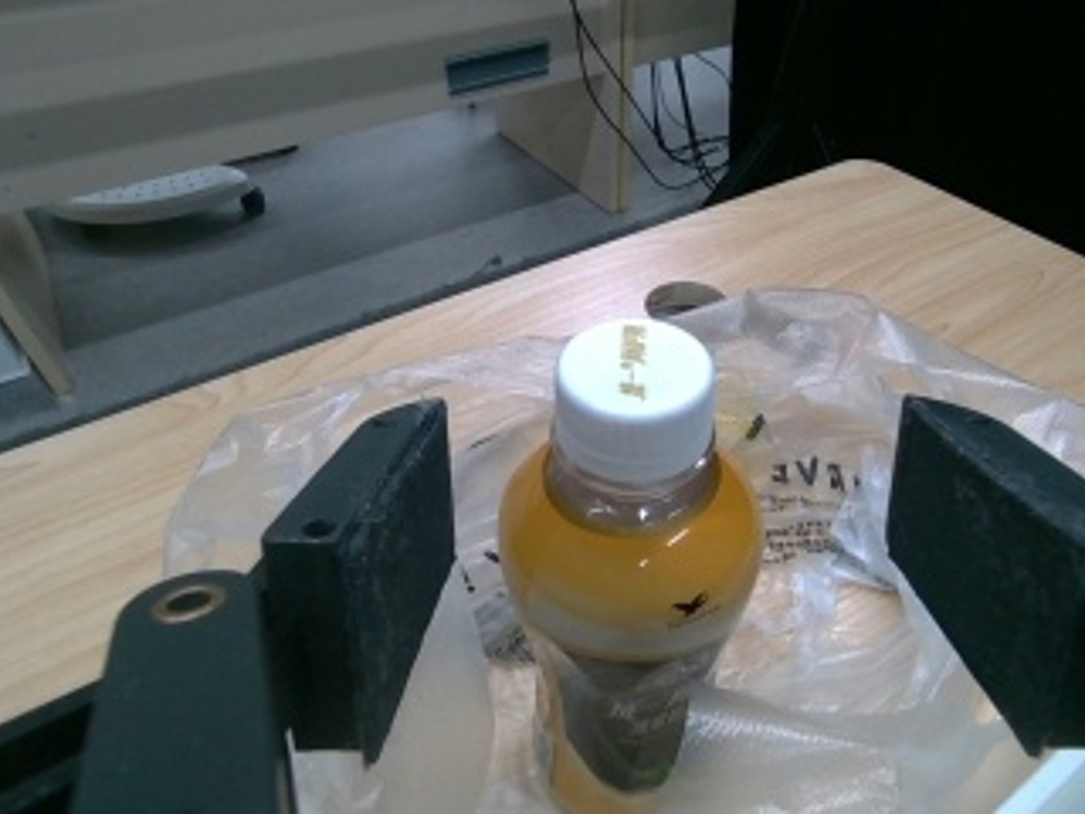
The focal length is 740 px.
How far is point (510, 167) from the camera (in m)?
1.906
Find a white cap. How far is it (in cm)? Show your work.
Pixel: (635, 364)
Edges: (634, 320), (634, 483)
Span in the image = 483 - 320 = 163 px
Physical span: about 3.2 cm
Depth = focal length * physical span / span in the image = 740 * 3.2 / 163 = 14.5 cm
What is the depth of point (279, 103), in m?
1.216
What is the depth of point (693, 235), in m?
0.493
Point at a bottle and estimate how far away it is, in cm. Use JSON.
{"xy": [628, 520], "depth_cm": 14.1}
